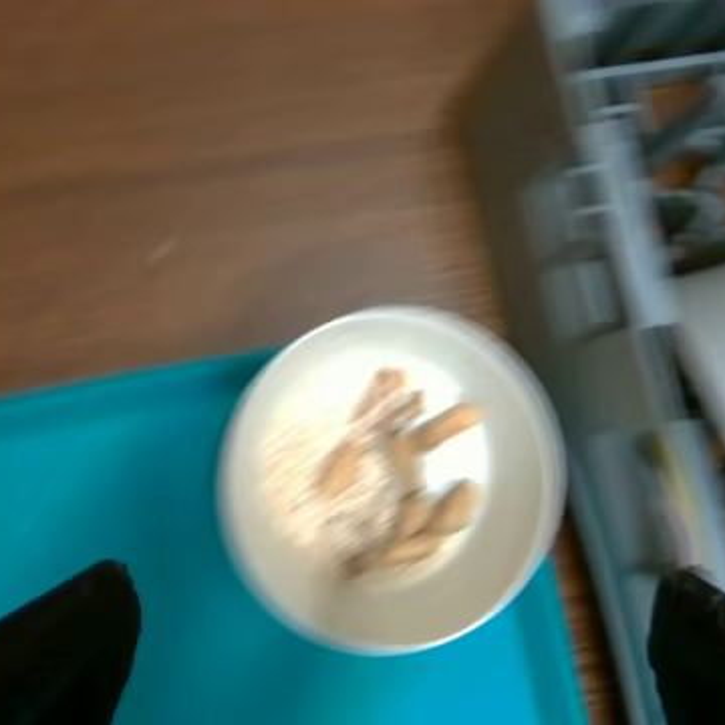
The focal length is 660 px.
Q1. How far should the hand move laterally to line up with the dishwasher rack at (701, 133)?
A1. Roughly 138 millimetres right.

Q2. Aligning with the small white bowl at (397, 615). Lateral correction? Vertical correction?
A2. Slide 1 millimetre right and 119 millimetres down.

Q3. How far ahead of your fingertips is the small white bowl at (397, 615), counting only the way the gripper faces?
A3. Around 107 millimetres forward.

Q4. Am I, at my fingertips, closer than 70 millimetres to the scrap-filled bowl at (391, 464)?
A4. No.

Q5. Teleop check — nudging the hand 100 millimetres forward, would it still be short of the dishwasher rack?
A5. Yes.

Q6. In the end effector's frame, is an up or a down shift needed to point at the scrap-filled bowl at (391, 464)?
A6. The gripper should go down.

